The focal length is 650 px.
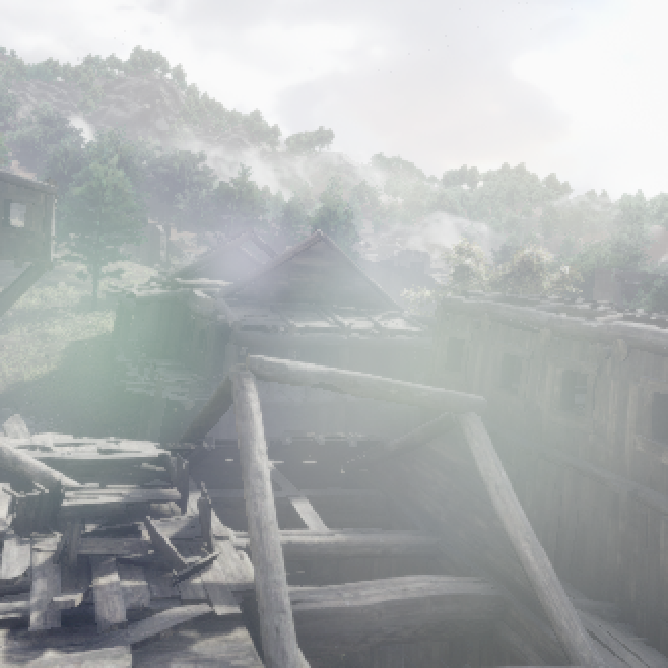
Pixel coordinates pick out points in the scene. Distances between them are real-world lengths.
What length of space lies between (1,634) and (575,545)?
10.6 metres

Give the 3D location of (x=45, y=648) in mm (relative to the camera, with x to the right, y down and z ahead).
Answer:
(-3616, 3825, 9008)

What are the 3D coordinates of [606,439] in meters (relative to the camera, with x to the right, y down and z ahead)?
(5.50, 2.01, 13.73)

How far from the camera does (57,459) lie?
15.4 meters

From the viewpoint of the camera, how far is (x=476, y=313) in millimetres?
17690

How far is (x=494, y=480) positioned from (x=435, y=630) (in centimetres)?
267

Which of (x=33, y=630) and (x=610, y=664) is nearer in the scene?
(x=33, y=630)

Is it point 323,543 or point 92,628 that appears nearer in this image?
point 92,628

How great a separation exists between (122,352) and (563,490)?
21259 millimetres

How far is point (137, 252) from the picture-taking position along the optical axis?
236 ft

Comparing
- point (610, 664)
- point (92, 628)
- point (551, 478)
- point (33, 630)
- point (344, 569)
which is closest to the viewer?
point (33, 630)

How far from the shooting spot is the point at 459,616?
461 inches

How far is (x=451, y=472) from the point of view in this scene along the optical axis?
46.1 ft

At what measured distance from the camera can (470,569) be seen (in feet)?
42.2

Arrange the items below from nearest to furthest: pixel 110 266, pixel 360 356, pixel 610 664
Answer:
pixel 610 664
pixel 360 356
pixel 110 266

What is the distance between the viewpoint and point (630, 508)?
13.2 m

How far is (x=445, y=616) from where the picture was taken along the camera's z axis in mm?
11621

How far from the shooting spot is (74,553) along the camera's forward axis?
10.2 m

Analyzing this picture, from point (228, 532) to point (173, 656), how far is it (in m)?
3.54

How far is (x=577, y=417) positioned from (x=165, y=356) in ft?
66.2

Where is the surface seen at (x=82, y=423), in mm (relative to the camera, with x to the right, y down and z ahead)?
(-9930, 3290, 26696)

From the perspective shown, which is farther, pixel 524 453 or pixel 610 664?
pixel 524 453

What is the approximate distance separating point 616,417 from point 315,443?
21.2 ft
